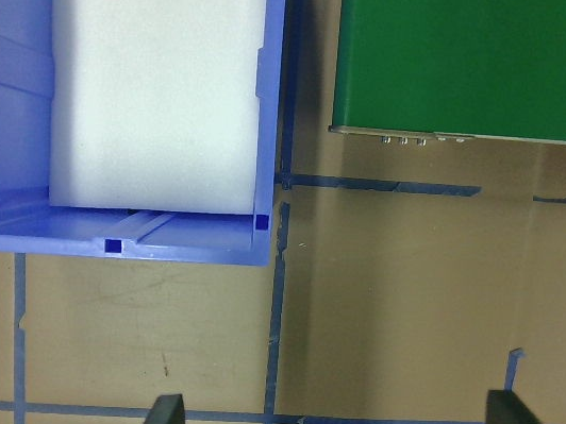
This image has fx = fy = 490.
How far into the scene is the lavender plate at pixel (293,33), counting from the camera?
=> no lavender plate in this image
Depth to the spot at (239,188), please.
=> around 42.5 centimetres
Work out how far the spot at (286,379) is from the white liner at pixel (162,89).
=> around 29.3 centimetres
What's the spatial distance between the spot at (193,26) and the spot at (29,100)?
=> around 14.1 centimetres
